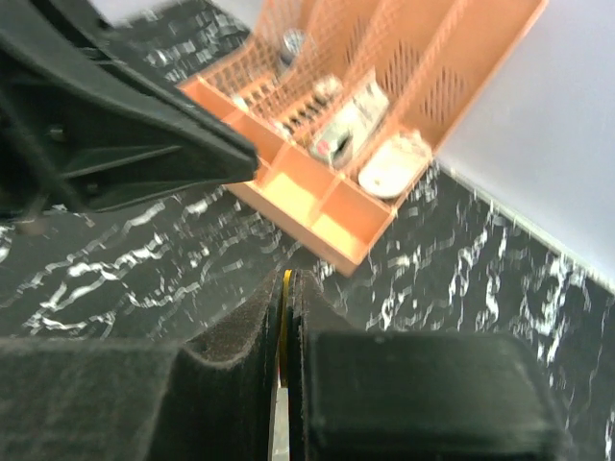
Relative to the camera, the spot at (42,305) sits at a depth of 0.413 m.
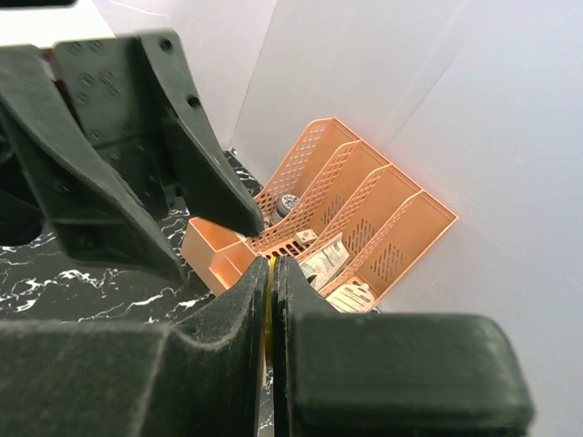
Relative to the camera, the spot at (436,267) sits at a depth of 0.722 m.
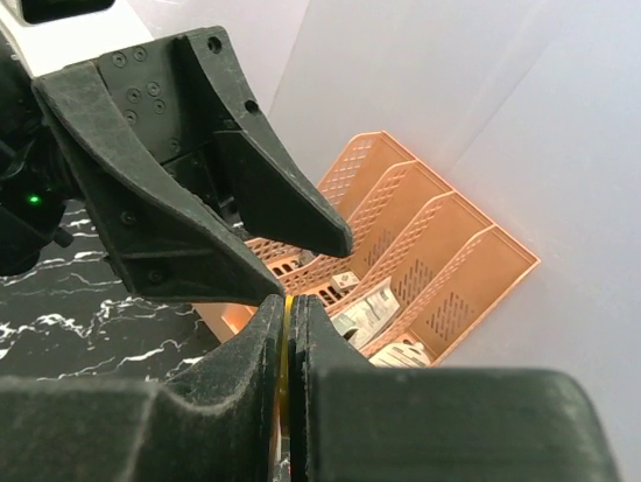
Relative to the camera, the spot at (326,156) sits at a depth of 0.916 m.
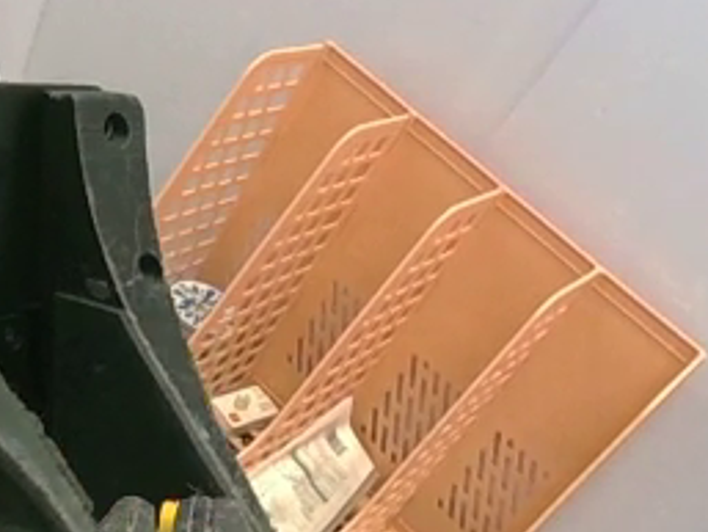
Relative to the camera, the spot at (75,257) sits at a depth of 0.228 m.
